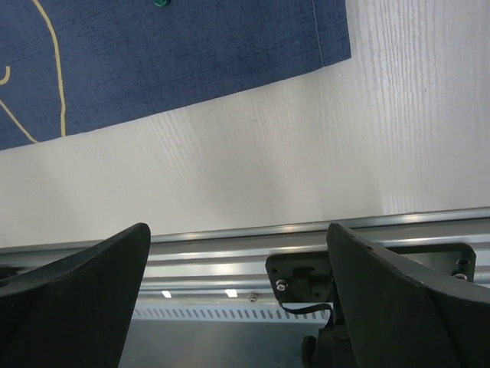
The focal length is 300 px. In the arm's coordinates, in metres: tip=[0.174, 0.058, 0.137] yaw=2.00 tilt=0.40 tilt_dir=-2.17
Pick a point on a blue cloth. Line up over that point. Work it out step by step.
Blue cloth: pixel (138, 59)
Spot straight below the gripper: (271, 136)
Error right in the picture ≈ -0.111 m
Error up in the picture ≈ 0.058 m
Picture right, in the arm's axes = (cos(yaw), sin(yaw)) = (cos(2.00), sin(2.00)) = (-0.416, 0.909)
Picture up, in the arm's axes = (-sin(yaw), cos(yaw)) = (-0.909, -0.416)
Move = error right · picture right + error up · picture up = -0.111 · (-0.416, 0.909) + 0.058 · (-0.909, -0.416) = (-0.007, -0.125) m
New position = tip + move = (0.174, 0.058) + (-0.007, -0.125) = (0.167, -0.067) m
Length of the move = √((-0.007)² + (-0.125)²) = 0.125 m
Lined up to begin with (within 0.02 m)? 0.125 ≥ 0.02, so no
